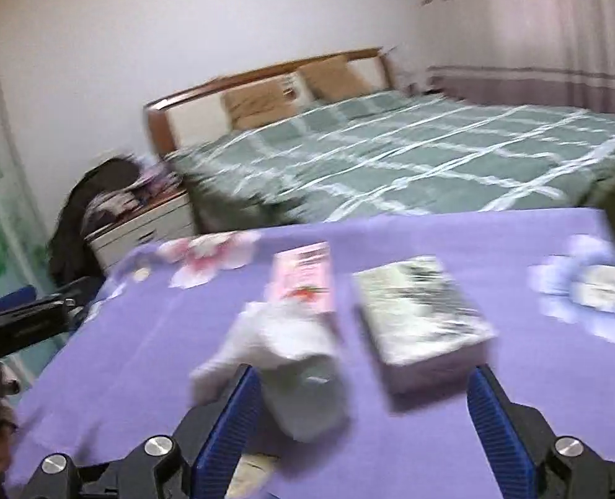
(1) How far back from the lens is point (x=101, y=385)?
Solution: From the look of it, point (x=101, y=385) is 32.3 centimeters from the camera.
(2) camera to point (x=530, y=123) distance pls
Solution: Relative to the camera, point (x=530, y=123) sits at a depth of 148.9 centimeters.
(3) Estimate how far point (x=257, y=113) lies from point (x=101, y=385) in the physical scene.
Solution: Point (x=101, y=385) and point (x=257, y=113) sit about 219.8 centimeters from each other.
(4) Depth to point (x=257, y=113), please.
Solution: From the lens, point (x=257, y=113) is about 228.6 centimeters away.
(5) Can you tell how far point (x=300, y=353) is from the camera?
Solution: The estimated depth of point (x=300, y=353) from the camera is 22.2 centimeters.
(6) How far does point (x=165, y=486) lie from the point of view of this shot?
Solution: From the viewpoint of this photo, point (x=165, y=486) is 6.5 centimeters away.
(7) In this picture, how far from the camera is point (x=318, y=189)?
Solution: The camera is separated from point (x=318, y=189) by 119.6 centimeters.
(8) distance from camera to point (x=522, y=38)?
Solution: The scene depth at point (x=522, y=38) is 229.4 centimeters.
